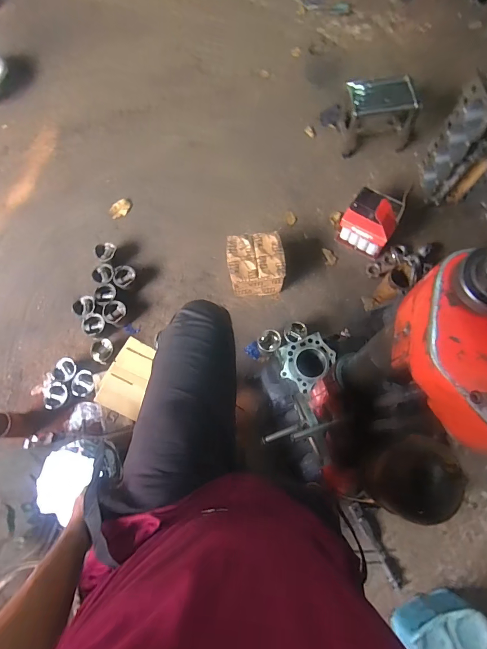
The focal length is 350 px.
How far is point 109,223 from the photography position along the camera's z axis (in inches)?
63.76

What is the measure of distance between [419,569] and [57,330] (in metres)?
1.622

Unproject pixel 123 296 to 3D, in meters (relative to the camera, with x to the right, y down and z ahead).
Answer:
(-0.502, -0.119, 1.458)

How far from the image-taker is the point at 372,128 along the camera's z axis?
5.449 ft

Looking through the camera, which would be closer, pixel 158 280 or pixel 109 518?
pixel 109 518

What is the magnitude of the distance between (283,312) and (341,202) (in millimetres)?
587

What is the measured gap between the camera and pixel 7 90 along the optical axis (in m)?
1.873

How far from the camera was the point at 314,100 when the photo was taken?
1.797m

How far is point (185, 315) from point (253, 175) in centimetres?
133.8

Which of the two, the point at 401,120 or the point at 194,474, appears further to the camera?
the point at 401,120

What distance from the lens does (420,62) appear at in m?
1.869

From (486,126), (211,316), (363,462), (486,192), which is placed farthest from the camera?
(486,192)

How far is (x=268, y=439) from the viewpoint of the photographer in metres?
0.839

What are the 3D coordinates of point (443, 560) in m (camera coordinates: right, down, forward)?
(0.686, 0.810, 1.194)

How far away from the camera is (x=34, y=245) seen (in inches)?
62.07

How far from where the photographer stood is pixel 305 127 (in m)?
1.740

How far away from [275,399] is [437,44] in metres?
2.120

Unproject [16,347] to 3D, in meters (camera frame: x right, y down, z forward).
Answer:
(-0.964, 0.099, 1.474)

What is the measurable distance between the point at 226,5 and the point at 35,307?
2.003 metres

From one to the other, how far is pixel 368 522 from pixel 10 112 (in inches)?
99.68

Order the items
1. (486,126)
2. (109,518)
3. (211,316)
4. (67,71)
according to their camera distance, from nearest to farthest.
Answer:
(109,518), (211,316), (486,126), (67,71)

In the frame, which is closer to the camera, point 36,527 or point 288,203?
point 36,527

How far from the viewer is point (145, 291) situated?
1.494 m
